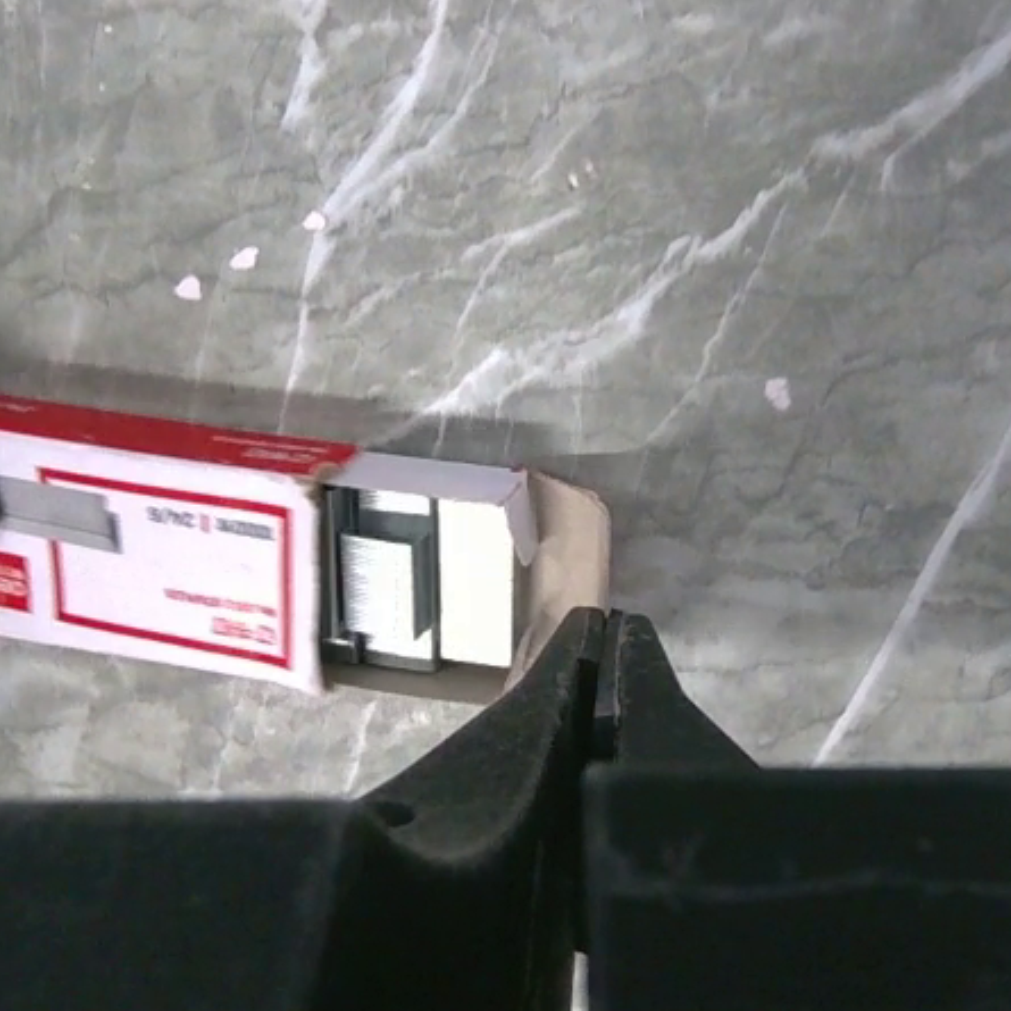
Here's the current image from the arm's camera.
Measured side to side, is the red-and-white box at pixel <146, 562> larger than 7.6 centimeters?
nope
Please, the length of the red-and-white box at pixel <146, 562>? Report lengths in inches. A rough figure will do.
Roughly 4 inches at its longest.
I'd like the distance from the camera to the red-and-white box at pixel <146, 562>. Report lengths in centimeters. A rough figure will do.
It's 15 centimeters away.
